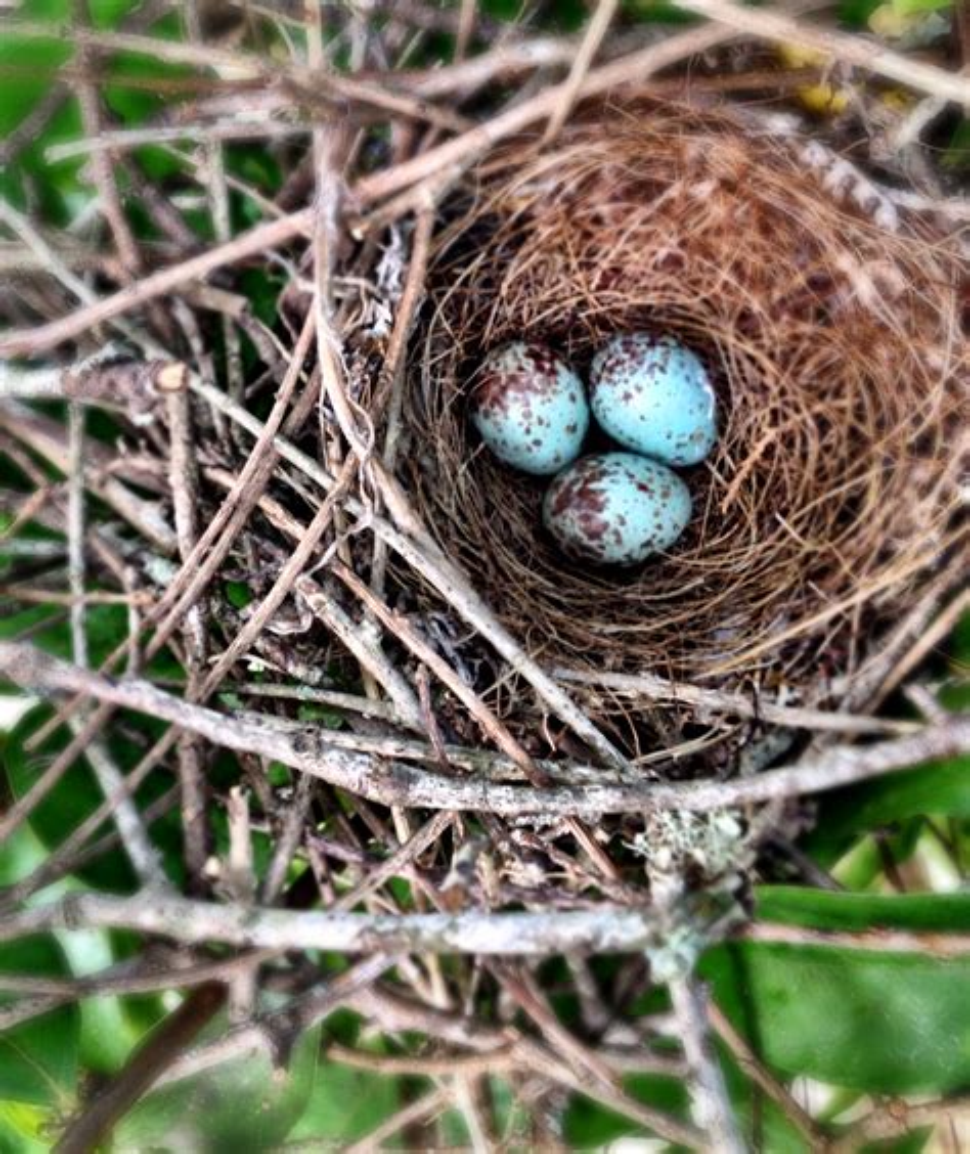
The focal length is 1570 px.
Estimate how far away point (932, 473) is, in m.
0.26
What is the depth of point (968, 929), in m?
0.22
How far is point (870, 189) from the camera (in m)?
0.25
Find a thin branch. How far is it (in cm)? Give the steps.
Location: (735, 702)
Endpoints: (555, 670), (919, 727)
Apparent size = sqrt((919 - 555)**2 + (727 - 670)**2) = 368 px
Real size ~ 5.7 cm
Distance = focal length * real size / apparent size = 1570 * 5.7 / 368 = 24.3 cm
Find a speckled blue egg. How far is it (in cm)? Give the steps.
Location: (616, 508)
Endpoints: (543, 512), (688, 504)
Apparent size = sqrt((688 - 543)**2 + (512 - 504)**2) = 145 px
Real size ~ 2.5 cm
Distance = focal length * real size / apparent size = 1570 * 2.5 / 145 = 27.1 cm
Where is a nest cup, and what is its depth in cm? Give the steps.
Location: (772, 359)
Endpoints: (535, 142), (862, 657)
Apparent size = sqrt((862 - 535)**2 + (657 - 142)**2) = 610 px
Real size ~ 10.4 cm
Distance = focal length * real size / apparent size = 1570 * 10.4 / 610 = 26.8 cm
